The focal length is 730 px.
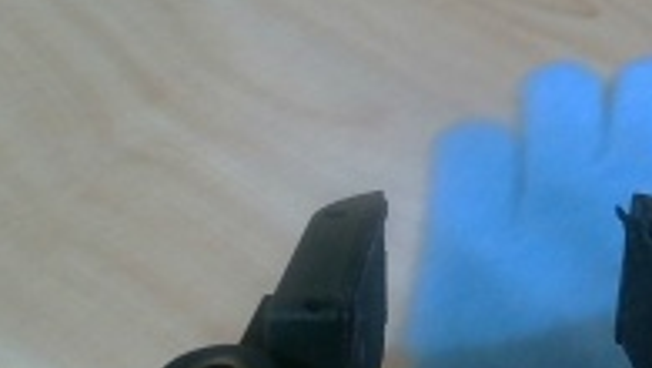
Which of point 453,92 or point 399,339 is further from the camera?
point 453,92

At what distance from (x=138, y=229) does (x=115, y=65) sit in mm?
55

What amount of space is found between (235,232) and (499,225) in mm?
62

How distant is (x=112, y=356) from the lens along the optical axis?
16.4 cm

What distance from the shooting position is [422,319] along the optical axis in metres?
0.15

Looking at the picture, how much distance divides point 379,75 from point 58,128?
0.09 meters

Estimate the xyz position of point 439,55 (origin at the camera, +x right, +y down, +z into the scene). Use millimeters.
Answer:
(31, -34, 194)

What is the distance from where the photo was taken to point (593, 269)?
14.2 centimetres

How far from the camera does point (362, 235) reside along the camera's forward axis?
9.3cm

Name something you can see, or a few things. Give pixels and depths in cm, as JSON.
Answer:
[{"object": "fuzzy light-blue knitted glove", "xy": [596, 326], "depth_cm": 13.5}]

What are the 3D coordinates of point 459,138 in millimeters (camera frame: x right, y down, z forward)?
(32, -11, 173)

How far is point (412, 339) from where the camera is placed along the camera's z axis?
0.15 metres

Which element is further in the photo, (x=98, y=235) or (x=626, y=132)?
(x=98, y=235)

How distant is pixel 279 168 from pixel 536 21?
8.1 cm

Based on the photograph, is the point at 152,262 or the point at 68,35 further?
the point at 68,35

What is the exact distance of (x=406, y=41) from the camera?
19.9 centimetres

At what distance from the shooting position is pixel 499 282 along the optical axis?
146 millimetres

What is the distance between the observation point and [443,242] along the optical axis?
0.16m
